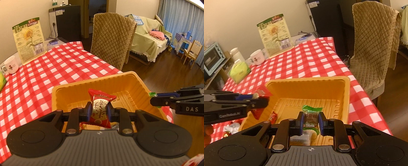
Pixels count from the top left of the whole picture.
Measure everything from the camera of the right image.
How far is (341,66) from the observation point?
1.388 ft

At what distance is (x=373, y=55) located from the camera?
0.716 m

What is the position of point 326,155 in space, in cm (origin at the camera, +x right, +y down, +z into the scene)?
(1.0, 3.8, 4.9)

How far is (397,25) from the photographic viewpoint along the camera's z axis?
1.401 ft

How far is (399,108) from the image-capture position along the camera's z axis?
849 mm

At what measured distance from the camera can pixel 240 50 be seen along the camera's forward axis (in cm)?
132.8

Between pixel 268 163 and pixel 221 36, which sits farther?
pixel 221 36

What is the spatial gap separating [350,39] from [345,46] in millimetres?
1460

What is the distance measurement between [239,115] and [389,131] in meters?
0.307

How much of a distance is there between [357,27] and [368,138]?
94.0 centimetres

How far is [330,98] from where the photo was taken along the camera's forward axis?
31.6 cm

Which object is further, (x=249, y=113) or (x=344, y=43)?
(x=344, y=43)

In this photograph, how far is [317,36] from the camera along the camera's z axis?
0.765 metres

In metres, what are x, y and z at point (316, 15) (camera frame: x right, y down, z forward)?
(0.092, -0.637, 0.917)

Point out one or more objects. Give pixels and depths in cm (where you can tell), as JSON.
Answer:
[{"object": "white mug", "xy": [256, 58], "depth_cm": 67.5}, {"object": "small green candy", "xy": [311, 115], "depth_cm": 13.3}, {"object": "pale wrapper", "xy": [300, 137]}, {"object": "small red candy", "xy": [273, 115], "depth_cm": 31.8}, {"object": "quilted chair", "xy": [374, 43], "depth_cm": 66.0}]

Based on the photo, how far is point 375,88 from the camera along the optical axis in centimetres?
69.9

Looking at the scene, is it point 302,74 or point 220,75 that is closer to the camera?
point 302,74

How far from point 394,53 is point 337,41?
0.609 metres
